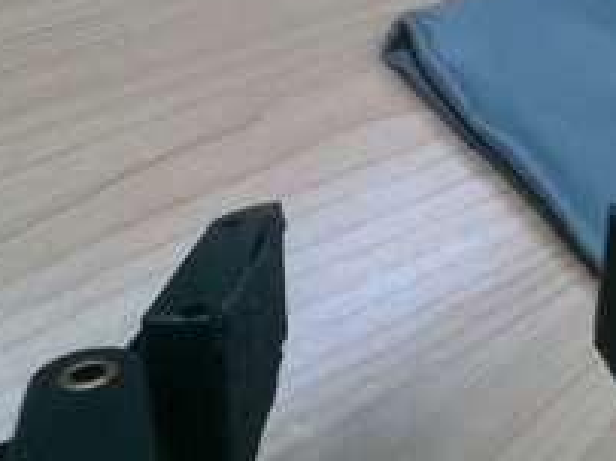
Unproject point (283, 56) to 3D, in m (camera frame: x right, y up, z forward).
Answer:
(-0.006, 0.051, 0.191)

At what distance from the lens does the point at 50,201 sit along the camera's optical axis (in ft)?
0.509

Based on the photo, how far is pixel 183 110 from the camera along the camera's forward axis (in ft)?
0.576

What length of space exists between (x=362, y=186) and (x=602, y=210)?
0.200 ft

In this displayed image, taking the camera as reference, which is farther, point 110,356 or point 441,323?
point 441,323

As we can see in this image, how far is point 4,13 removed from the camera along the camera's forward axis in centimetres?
19.3

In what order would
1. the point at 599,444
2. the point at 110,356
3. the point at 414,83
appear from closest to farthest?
the point at 110,356 → the point at 599,444 → the point at 414,83

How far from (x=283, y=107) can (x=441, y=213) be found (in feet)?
0.172

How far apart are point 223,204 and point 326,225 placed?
0.025 metres

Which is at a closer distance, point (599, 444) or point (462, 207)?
point (599, 444)

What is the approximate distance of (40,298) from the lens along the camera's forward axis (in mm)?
140

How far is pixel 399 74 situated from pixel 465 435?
0.107 meters

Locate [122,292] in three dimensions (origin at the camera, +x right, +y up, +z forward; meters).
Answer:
(-0.038, -0.013, 0.142)

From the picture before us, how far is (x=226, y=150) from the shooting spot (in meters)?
0.168

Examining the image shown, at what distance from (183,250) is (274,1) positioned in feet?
0.319

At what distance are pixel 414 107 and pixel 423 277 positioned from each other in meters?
0.057

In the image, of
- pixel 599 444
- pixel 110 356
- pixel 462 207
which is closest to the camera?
pixel 110 356

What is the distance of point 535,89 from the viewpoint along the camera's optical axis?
0.187 metres

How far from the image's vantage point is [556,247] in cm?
15.7

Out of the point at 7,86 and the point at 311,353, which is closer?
the point at 311,353

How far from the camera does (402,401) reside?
0.131 metres

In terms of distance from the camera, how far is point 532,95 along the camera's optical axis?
0.607 ft

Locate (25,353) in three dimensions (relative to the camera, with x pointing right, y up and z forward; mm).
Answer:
(-54, -24, 133)
